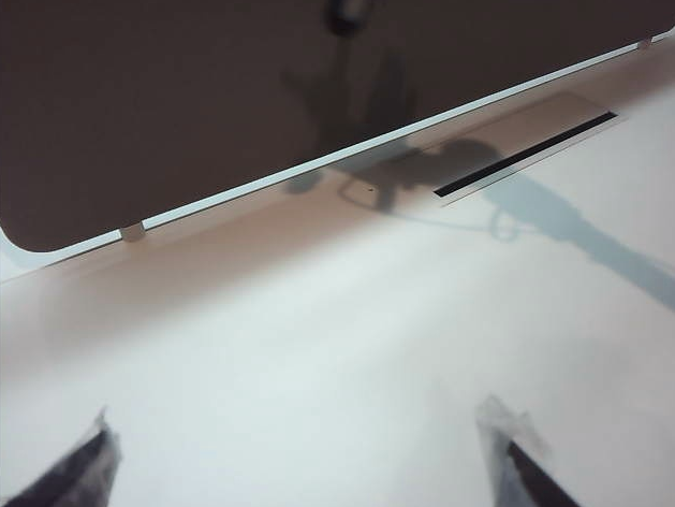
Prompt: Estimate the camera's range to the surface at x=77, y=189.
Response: Around 17.8 inches

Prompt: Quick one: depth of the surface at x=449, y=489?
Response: Around 13.0 inches

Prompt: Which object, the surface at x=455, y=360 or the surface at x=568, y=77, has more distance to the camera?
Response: The surface at x=568, y=77

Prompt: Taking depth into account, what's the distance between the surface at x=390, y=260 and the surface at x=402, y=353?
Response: Around 4.6 inches

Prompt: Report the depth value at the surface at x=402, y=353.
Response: Around 16.2 inches

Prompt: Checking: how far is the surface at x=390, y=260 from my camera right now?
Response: Around 19.6 inches

